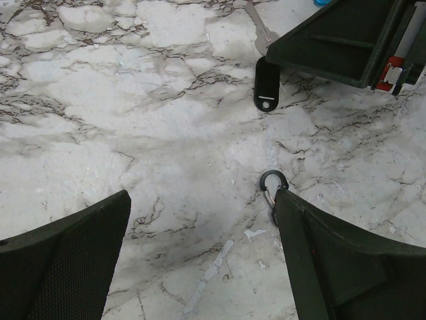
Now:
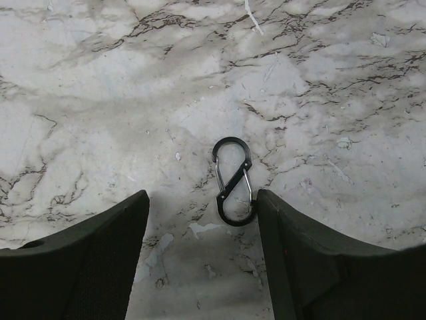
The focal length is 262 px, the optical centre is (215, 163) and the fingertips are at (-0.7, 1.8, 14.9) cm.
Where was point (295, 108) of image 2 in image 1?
[309, 144]
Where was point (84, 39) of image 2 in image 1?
[153, 90]
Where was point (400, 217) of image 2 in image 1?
[376, 215]
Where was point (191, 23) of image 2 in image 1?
[235, 81]
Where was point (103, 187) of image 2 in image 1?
[177, 208]
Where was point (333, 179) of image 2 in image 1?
[336, 192]
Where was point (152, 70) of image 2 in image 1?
[208, 116]
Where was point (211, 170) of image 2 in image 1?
[257, 191]
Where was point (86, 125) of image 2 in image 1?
[159, 159]
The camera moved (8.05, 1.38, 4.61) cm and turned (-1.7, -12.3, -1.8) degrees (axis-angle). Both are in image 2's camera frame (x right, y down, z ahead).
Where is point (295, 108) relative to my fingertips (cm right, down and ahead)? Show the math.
Match in image 1: (309, 144)
Lens distortion: small
Corrected for the turn = (309, 144) rotated by (1.7, 12.3, 1.8) degrees = (380, 138)
Shift in x = 380 - 295 = 85 px
Pixels from centre = 380 - 215 = 165 px
Depth = (focal length * move right - pixels from centre * move ahead) / shift = (262 * 8.05 - 165 * 4.61) / 85 = (2109.1 - 760.65) / 85 = 1348.45 / 85 = 15.9 cm
Right of the camera = (x - centre x) * depth / focal length = (295 - 215) * 15.9 / 262 = 4.9 cm
Down from the camera = (y - centre y) * depth / focal length = (108 - 163) * 15.9 / 262 = -3.3 cm
Offset = (right, down, depth) - fingertips = (4.9, -3.3, 15.9) - (-0.7, 1.8, 14.9) = (5.6, -5.1, 1.0) cm
If I closed now, would that point be between the fingertips? no
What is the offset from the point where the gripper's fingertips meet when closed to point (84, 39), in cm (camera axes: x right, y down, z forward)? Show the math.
Match in image 1: (153, 90)
Lens distortion: small
Corrected for the turn = (153, 90) rotated by (1.7, 12.3, 1.8) degrees = (212, 83)
Shift in x = 212 - 84 = 128 px
Pixels from centre = 212 - 215 = -3 px
Depth = (focal length * move right - pixels from centre * move ahead) / shift = (262 * 8.05 - (-3) * 4.61) / 128 = (2109.1 - (-13.83)) / 128 = 2122.93 / 128 = 16.6 cm
Right of the camera ~ -8.4 cm
Down from the camera ~ -8.0 cm
Offset = (right, down, depth) - fingertips = (-8.4, -8.0, 16.6) - (-0.7, 1.8, 14.9) = (-7.7, -9.8, 1.7) cm
If I closed now, would that point be between the fingertips? no
